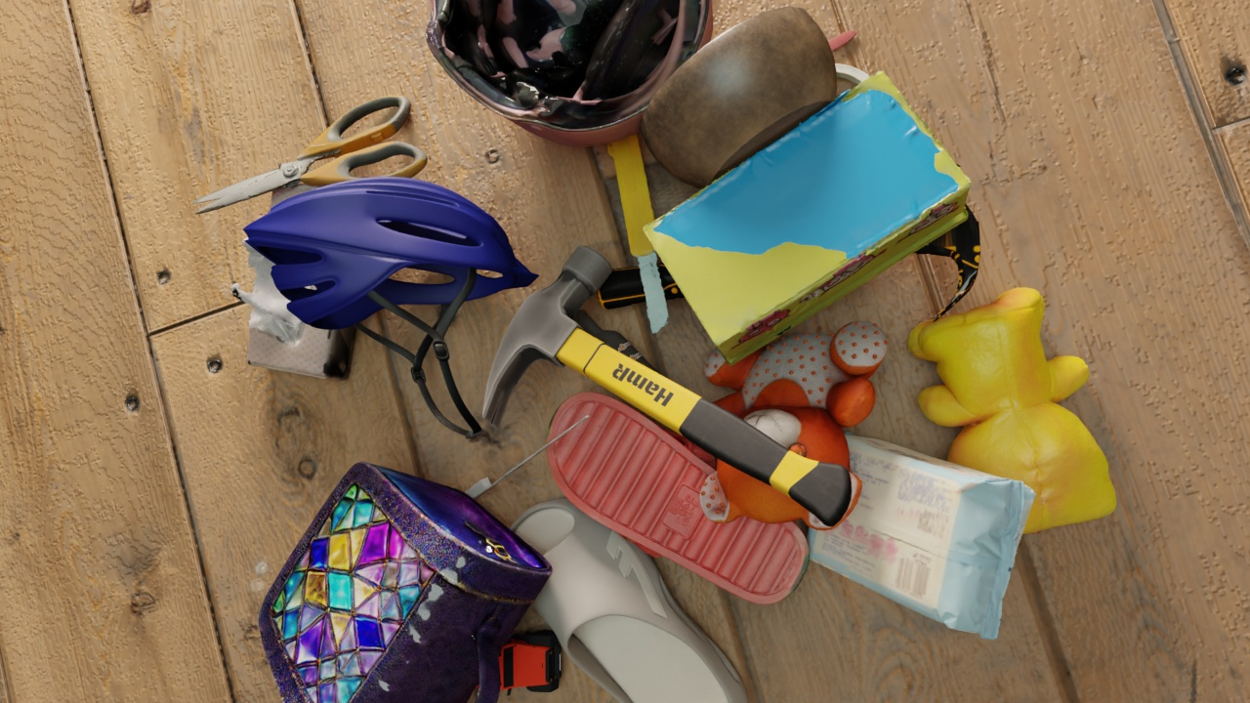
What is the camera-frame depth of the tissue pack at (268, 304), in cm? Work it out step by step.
Edge pixels: (280, 187), (325, 379)
Physical span parallel to the image plane ≈ 18.7 cm
Span in the image = √((325 − 280)² + (379 − 187)²) = 197 px
Focal length ≈ 900 px
Distance = focal length × physical span / span in the image = 900 × 18.7 / 197 = 85.4 cm
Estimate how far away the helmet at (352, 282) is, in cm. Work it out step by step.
Edge pixels: (247, 242), (462, 399)
Physical span parallel to the image plane ≈ 22.7 cm
Span in the image = √((462 − 247)² + (399 − 242)²) = 266 px
Distance = focal length × physical span / span in the image = 900 × 22.7 / 266 = 76.8 cm
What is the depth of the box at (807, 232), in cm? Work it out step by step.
Edge pixels: (685, 299), (933, 140)
Physical span parallel to the image plane ≈ 22.8 cm
Span in the image = √((933 − 685)² + (299 − 140)²) = 295 px
Distance = focal length × physical span / span in the image = 900 × 22.8 / 295 = 69.6 cm
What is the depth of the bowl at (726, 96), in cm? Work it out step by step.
Edge pixels: (650, 152), (825, 36)
Physical span parallel to the image plane ≈ 16.7 cm
Span in the image = √((825 − 650)² + (152 − 36)²) = 210 px
Distance = focal length × physical span / span in the image = 900 × 16.7 / 210 = 71.6 cm
